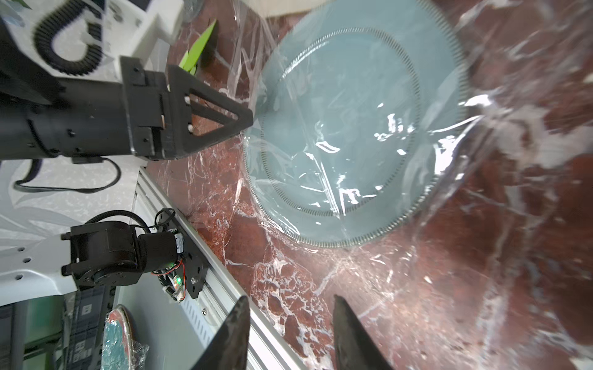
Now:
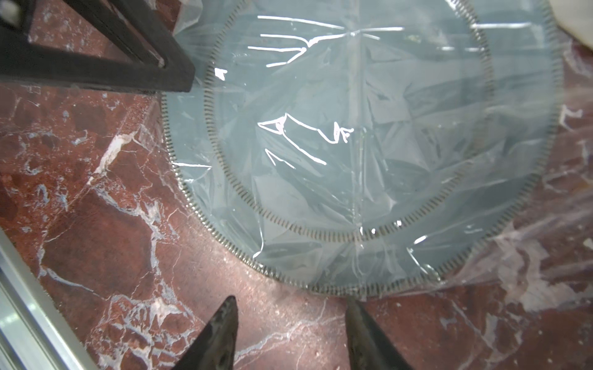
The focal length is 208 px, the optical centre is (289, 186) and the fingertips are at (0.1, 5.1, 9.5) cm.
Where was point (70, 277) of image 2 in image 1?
[236, 260]
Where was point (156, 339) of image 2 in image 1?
[280, 283]
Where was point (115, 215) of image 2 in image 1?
[246, 220]
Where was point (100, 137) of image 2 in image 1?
[233, 185]
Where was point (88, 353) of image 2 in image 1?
[252, 300]
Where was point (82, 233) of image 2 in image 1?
[236, 236]
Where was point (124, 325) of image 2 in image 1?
[264, 279]
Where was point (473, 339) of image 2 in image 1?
[501, 213]
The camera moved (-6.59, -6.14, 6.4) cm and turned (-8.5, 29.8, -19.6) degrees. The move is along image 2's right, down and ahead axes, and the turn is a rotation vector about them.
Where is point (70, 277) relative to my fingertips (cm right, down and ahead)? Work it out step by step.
Match in image 1: (236, 260)
Lens distortion: small
Corrected for the turn = (236, 260) rotated by (8.5, -29.8, 19.6) degrees = (68, 196)
Disparity in y = 196 - 277 = -81 px
Pixels from centre = 196 - 186 = 10 px
Depth = (focal length · move down - pixels from centre · move ahead) / disparity = (208 · (-6.14) - 10 · 6.4) / (-81) = (-1277.12 - 64) / (-81) = -1341.12 / (-81) = 16.6 cm
Right of the camera ≈ -17.5 cm
Down from the camera ≈ 6.7 cm
From the fingertips = (right, down, depth) - fingertips = (-17.5, 6.7, 16.6) - (0.1, 5.1, 9.5) = (-17.6, 1.6, 7.1) cm
Between the fingers? no
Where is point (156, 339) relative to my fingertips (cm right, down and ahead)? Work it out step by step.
Match in image 1: (280, 283)
Lens distortion: small
Corrected for the turn = (280, 283) rotated by (8.5, -29.8, 19.6) degrees = (129, 234)
Disparity in y = 234 - 339 = -105 px
Pixels from centre = 234 - 186 = 48 px
Depth = (focal length · move down - pixels from centre · move ahead) / disparity = (208 · (-6.14) - 48 · 6.4) / (-105) = (-1277.12 - 307.2) / (-105) = -1584.32 / (-105) = 15.1 cm
Right of the camera ≈ -9.7 cm
Down from the camera ≈ 10.4 cm
From the fingertips = (right, down, depth) - fingertips = (-9.7, 10.4, 15.1) - (0.1, 5.1, 9.5) = (-9.8, 5.3, 5.6) cm
Between the fingers? no
